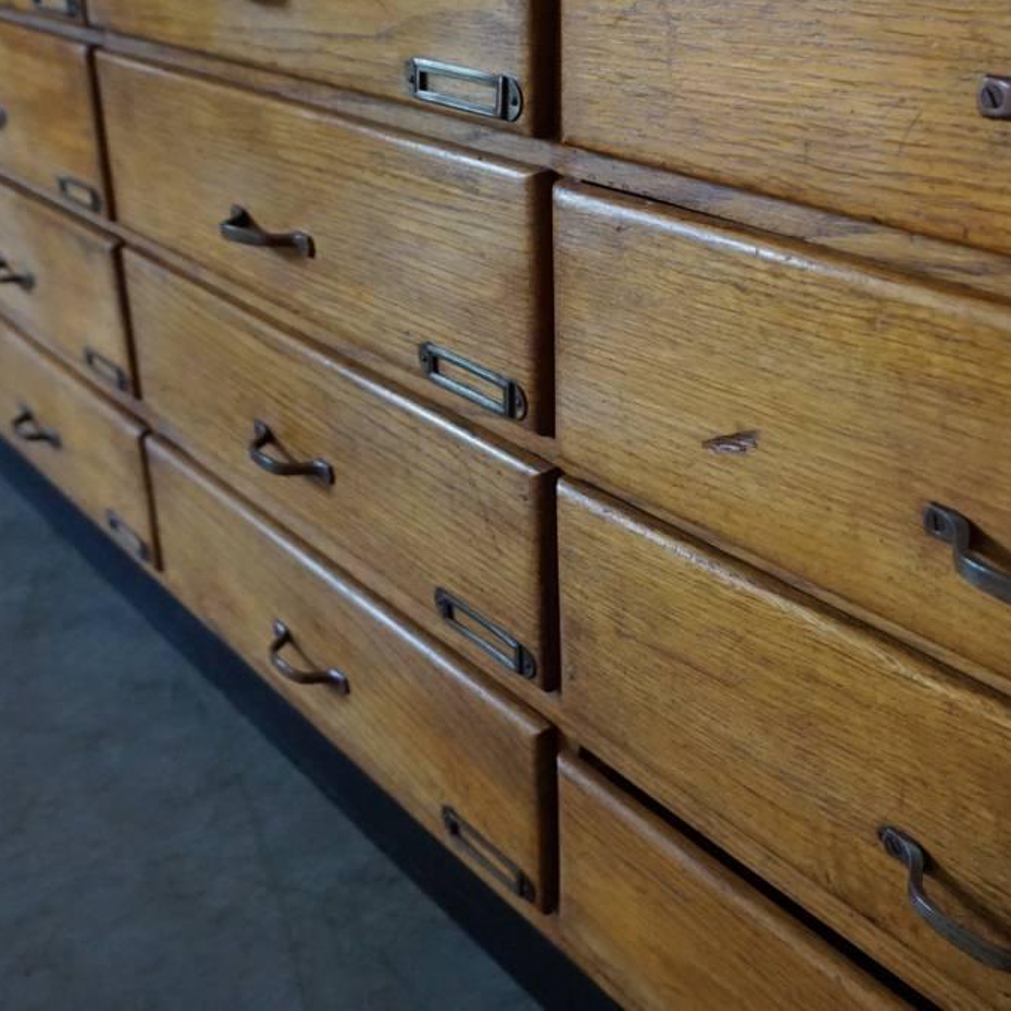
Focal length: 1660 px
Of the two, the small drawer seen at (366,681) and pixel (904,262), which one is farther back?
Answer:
small drawer seen at (366,681)
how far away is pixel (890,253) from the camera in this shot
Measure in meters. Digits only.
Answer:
0.632
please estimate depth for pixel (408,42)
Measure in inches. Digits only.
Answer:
31.6
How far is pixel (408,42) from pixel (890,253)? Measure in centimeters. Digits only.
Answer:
29.0
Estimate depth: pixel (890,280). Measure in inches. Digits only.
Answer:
24.9
